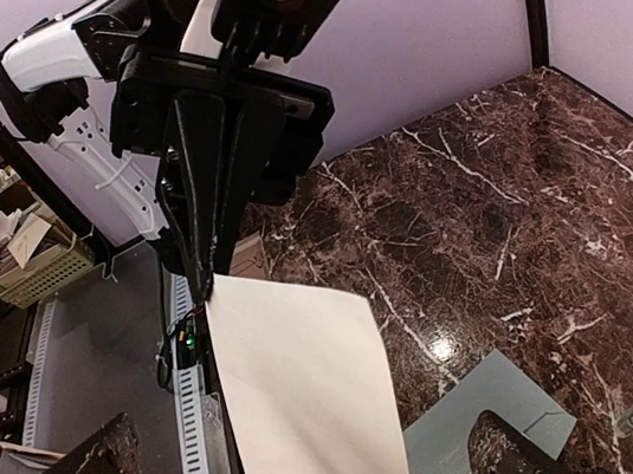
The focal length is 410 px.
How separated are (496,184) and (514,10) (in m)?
0.409

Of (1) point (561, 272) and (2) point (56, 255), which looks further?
(2) point (56, 255)

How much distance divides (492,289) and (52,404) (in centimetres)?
72.6

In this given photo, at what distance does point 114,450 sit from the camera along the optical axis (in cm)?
7.6

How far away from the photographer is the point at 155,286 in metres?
0.670

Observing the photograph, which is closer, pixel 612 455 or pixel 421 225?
pixel 612 455

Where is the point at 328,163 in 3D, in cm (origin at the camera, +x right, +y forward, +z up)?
(2.2, 72.4, 13.2)

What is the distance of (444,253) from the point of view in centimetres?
51.5

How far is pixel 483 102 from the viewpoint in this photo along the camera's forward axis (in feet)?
2.245

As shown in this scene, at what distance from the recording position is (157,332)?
596 mm

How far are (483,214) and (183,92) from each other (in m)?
0.477

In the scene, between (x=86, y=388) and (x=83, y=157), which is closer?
(x=83, y=157)

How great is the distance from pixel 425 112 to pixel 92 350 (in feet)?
2.535

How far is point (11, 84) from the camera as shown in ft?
1.075

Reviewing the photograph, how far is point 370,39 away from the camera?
64.0 centimetres

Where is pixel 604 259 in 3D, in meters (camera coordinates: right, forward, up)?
(0.356, 0.416, -0.028)

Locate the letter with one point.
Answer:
[303, 387]

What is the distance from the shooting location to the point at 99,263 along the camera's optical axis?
78.2cm

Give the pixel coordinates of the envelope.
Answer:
[492, 404]
